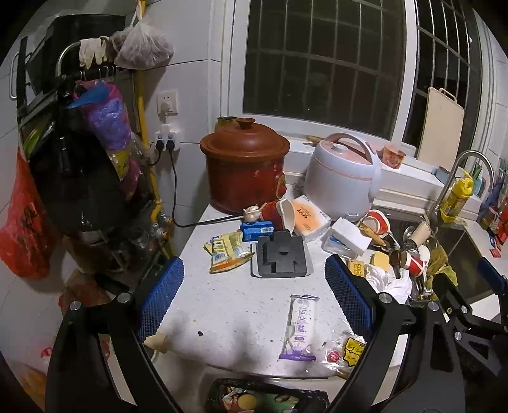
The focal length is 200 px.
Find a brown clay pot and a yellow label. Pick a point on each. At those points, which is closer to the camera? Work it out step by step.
Brown clay pot: pixel (244, 165), depth ≈ 43.4 cm
Yellow label: pixel (348, 348), depth ≈ 24.7 cm
Compare the depths: 24.7 < 43.4
Closer to the camera: yellow label
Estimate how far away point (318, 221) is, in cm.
46.2
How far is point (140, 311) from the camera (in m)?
0.06
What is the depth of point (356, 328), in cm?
6.7
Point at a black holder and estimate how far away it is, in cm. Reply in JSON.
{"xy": [281, 256], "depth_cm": 38.9}
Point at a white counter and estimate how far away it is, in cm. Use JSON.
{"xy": [241, 302], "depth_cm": 33.3}
